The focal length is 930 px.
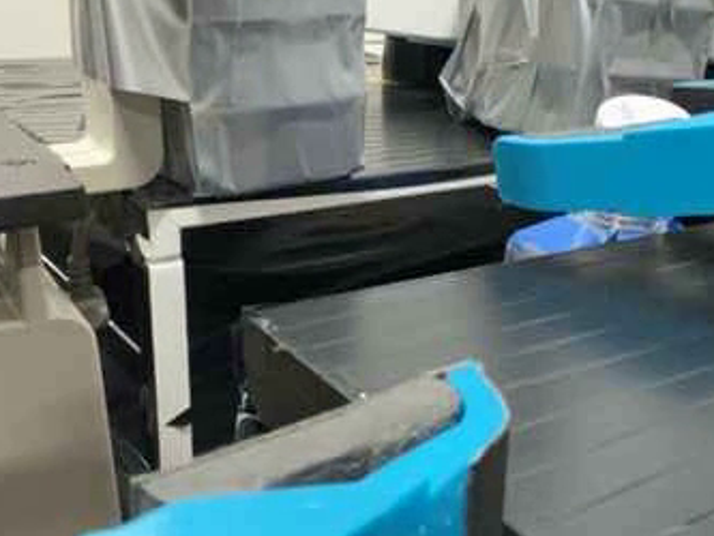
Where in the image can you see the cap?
(640, 110)

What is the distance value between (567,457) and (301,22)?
0.24 m

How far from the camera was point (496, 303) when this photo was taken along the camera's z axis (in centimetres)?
28.3

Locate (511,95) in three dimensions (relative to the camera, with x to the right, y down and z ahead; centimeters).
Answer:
(8.4, -9.4, 50.6)

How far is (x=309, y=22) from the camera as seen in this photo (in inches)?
15.21

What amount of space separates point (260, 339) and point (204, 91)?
0.14 meters

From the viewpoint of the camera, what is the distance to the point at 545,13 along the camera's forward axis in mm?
473

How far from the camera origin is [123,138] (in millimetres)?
377

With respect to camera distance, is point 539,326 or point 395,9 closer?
point 539,326

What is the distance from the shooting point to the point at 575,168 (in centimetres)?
32.5

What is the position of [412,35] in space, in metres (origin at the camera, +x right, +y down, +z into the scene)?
(0.040, -0.167, 0.670)

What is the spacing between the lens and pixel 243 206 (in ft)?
1.30

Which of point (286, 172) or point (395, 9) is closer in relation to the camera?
point (286, 172)

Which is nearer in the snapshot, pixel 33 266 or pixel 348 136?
pixel 33 266

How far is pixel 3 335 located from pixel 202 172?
0.322ft

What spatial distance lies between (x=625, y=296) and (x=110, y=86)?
0.21m

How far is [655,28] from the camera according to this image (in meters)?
0.47

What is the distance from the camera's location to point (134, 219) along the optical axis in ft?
1.28
